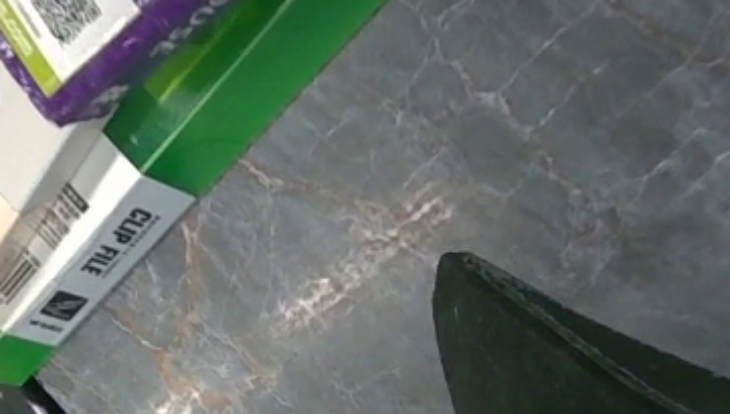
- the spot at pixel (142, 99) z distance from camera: 21.1 centimetres
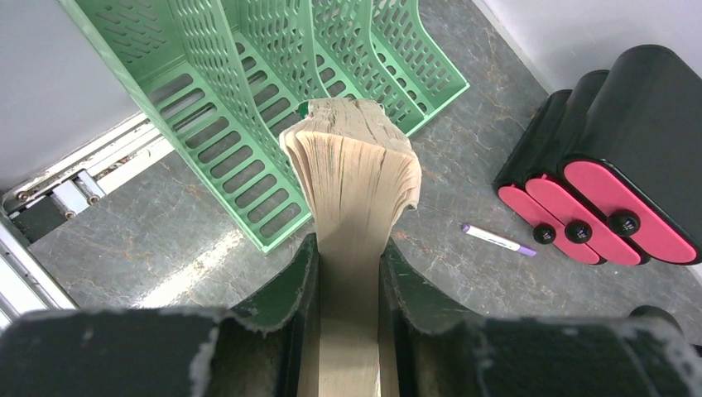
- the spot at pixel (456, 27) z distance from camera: 57.7 centimetres
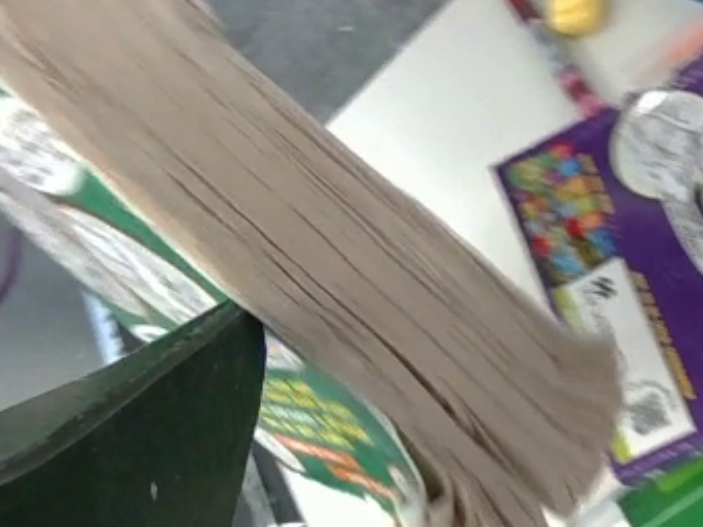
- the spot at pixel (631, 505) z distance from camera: 32.6 centimetres
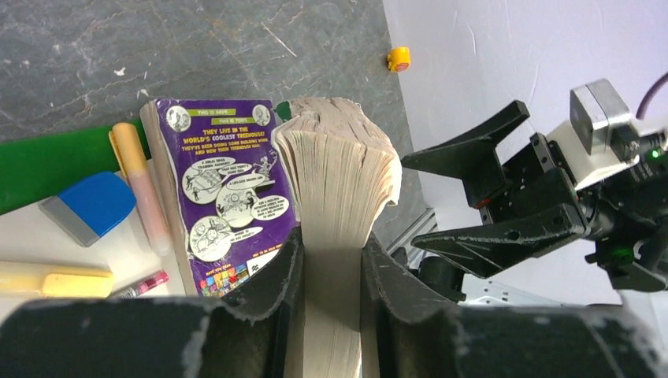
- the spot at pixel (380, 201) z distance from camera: 11.5 centimetres
